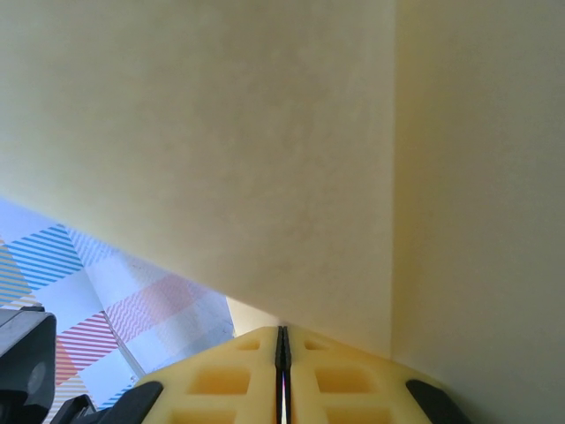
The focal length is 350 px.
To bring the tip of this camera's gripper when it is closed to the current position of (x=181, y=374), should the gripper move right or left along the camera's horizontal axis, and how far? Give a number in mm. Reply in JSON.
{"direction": "left", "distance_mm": 20}

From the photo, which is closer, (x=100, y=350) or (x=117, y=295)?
(x=117, y=295)

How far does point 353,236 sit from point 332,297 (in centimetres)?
1.7

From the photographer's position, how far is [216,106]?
0.070 meters

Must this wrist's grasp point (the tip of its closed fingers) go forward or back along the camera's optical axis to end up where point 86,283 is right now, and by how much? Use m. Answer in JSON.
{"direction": "forward", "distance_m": 0.493}

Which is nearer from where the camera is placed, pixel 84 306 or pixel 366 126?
pixel 366 126

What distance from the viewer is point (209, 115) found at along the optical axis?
7.2 centimetres

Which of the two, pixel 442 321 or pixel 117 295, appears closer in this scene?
pixel 442 321

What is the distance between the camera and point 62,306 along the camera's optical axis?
0.567 meters

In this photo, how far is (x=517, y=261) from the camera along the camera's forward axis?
0.145 ft

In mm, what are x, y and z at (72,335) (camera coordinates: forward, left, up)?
(586, 350, -208)

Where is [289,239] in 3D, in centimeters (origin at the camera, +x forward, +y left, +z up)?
(7.7, -0.2, -0.6)

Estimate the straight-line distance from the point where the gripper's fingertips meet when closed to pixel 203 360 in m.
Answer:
0.028

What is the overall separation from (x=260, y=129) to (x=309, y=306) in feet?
0.137

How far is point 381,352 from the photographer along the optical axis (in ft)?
0.248

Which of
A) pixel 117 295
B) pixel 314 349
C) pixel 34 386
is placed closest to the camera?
pixel 314 349

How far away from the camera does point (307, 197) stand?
0.228 ft

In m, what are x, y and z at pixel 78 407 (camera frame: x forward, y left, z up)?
(0.171, 0.100, -0.097)

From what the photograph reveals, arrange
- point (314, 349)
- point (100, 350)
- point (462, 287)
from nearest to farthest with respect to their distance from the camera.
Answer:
1. point (462, 287)
2. point (314, 349)
3. point (100, 350)

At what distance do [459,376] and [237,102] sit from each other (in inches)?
2.58

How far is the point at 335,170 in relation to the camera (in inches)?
2.48

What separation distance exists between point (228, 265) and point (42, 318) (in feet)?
0.286

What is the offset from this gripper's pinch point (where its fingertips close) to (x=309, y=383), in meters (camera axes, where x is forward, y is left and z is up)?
(-0.030, -0.004, 0.004)

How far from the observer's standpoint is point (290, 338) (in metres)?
0.080

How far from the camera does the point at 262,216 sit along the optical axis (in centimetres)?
7.8

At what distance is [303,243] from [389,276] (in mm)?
19

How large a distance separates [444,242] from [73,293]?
2.141ft
